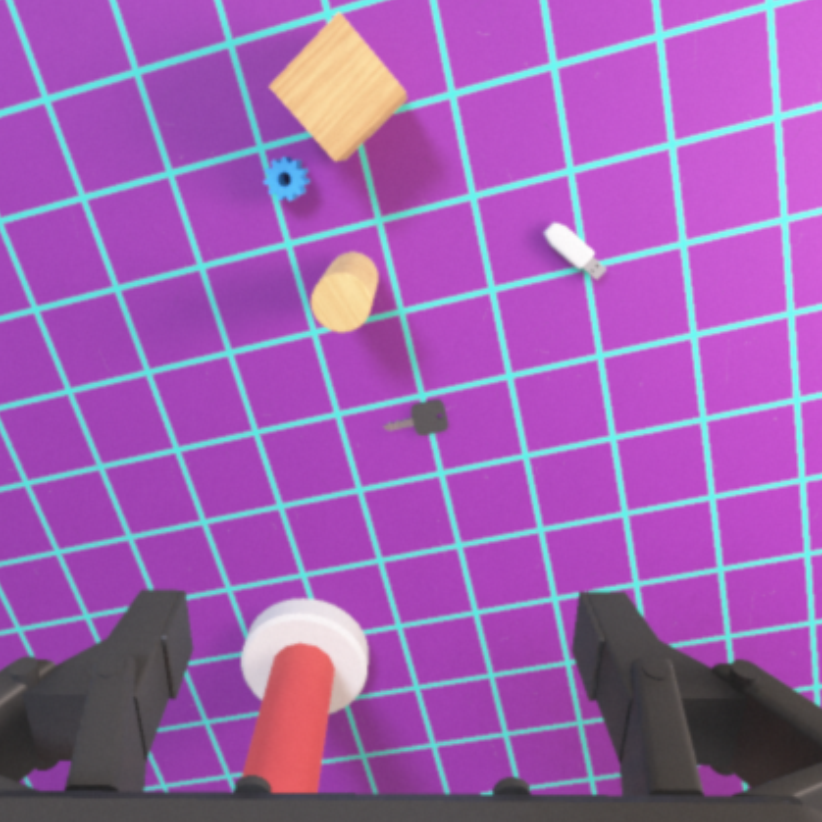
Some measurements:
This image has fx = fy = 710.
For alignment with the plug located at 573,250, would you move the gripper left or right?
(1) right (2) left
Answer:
1
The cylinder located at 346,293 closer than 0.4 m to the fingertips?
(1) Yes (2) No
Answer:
1
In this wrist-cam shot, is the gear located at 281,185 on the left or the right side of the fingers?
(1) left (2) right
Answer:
1
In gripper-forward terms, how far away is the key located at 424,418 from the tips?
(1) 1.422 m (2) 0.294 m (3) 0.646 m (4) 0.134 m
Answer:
2
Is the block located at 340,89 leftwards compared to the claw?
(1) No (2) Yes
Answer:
2
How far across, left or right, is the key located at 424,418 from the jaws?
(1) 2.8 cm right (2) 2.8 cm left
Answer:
1
